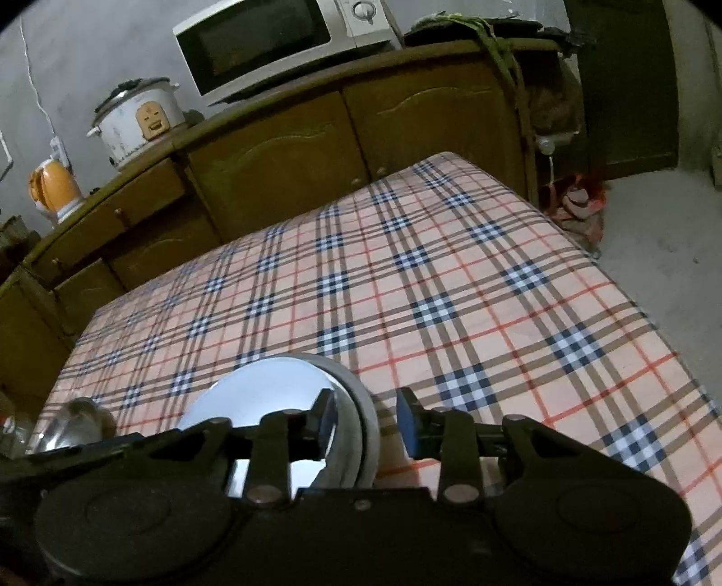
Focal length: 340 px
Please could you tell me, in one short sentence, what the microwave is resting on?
The microwave is on top of the brown wooden cabinet.

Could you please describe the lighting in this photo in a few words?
Dim, soft indoor light

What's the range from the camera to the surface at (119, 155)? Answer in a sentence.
It's about 27.3 in away.

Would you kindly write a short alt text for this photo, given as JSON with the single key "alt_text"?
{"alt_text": "A black gripper in front of a table with a plaid cloth, with kitchen appliances on a wooden cabinet behind."}

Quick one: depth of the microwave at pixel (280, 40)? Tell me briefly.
21.0 in.

